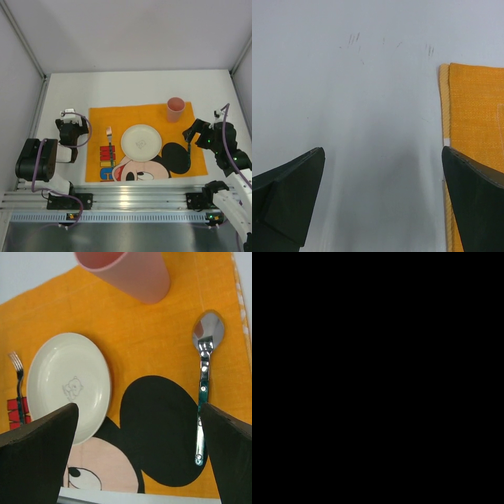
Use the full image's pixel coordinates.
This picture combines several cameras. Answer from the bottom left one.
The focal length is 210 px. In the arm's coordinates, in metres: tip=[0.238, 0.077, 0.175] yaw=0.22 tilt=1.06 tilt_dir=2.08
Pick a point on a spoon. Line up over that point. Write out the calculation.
Spoon: at (204, 372)
Spot straight below the gripper: (189, 406)
Gap right in the image ≈ 0.023 m
Gap up in the image ≈ 0.045 m
Image right, in the arm's axes = (cos(yaw), sin(yaw)) = (cos(0.22), sin(0.22)) = (0.976, 0.218)
Image up, in the arm's axes = (-sin(yaw), cos(yaw)) = (-0.218, 0.976)
Move = gap right * image right + gap up * image up = 0.023 * (0.976, 0.218) + 0.045 * (-0.218, 0.976) = (0.013, 0.049) m
Target = tip + move = (0.238, 0.077) + (0.013, 0.049) = (0.251, 0.126) m
Length of the move = sqrt(0.013^2 + 0.049^2) = 0.051 m
Lined up before moving (within 0.02 m)? 0.051 >= 0.02, so no
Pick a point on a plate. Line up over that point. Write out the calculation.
Plate: at (68, 386)
Spot straight below the gripper: (189, 406)
Gap right in the image ≈ -0.228 m
Gap up in the image ≈ 0.036 m
Image right, in the arm's axes = (cos(yaw), sin(yaw)) = (cos(0.22), sin(0.22)) = (0.976, 0.218)
Image up, in the arm's axes = (-sin(yaw), cos(yaw)) = (-0.218, 0.976)
Move = gap right * image right + gap up * image up = -0.228 * (0.976, 0.218) + 0.036 * (-0.218, 0.976) = (-0.230, -0.015) m
Target = tip + move = (0.238, 0.077) + (-0.230, -0.015) = (0.008, 0.062) m
Length of the move = sqrt((-0.230)^2 + (-0.015)^2) = 0.230 m
Lined up before moving (within 0.02 m)? 0.230 >= 0.02, so no
